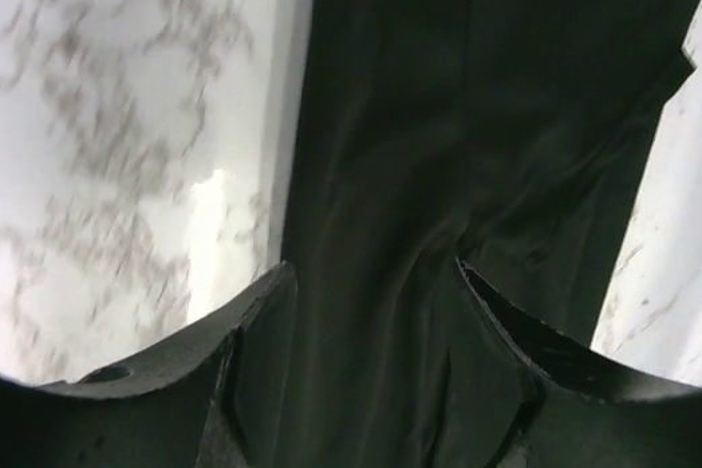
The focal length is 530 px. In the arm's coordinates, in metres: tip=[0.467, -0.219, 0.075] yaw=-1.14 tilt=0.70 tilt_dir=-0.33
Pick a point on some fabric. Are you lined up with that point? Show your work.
Fabric: at (495, 63)
Spot straight below the gripper: (292, 207)
Error right in the picture ≈ 0.085 m
Error up in the picture ≈ 0.047 m
Picture right, in the arm's axes = (cos(yaw), sin(yaw)) = (cos(-1.14), sin(-1.14)) = (0.418, -0.909)
Picture up, in the arm's axes = (-sin(yaw), cos(yaw)) = (0.909, 0.418)
Move = error right · picture right + error up · picture up = 0.085 · (0.418, -0.909) + 0.047 · (0.909, 0.418) = (0.078, -0.058) m
Target = tip + move = (0.467, -0.219) + (0.078, -0.058) = (0.545, -0.277) m
Length of the move = √(0.078² + (-0.058)²) = 0.097 m
Lined up (within 0.02 m)? 0.097 ≥ 0.02, so no
